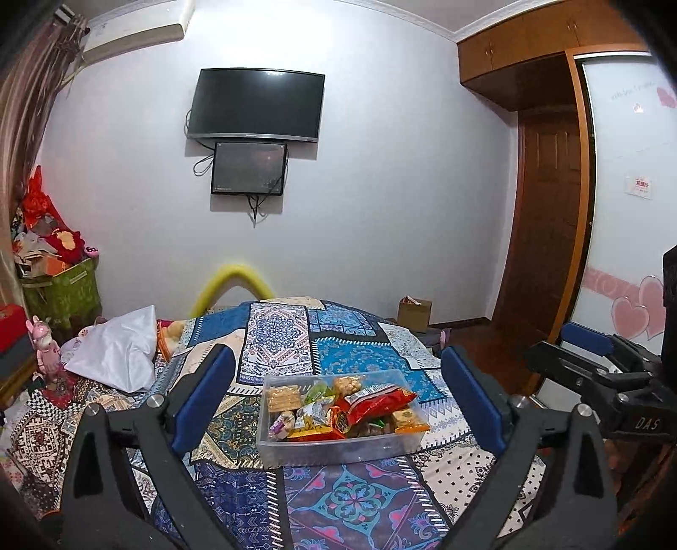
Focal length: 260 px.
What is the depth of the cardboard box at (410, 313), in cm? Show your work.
True span ≈ 20.6 cm
Endpoints: (397, 311), (430, 317)
Apparent span = √((430 − 397)² + (317 − 311)²) = 34 px
Distance from the camera = focal length × true span ÷ apparent span = 260 × 20.6 ÷ 34 = 157.5 cm
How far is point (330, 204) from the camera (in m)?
1.490
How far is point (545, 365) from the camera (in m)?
0.103
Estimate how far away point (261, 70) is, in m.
1.066
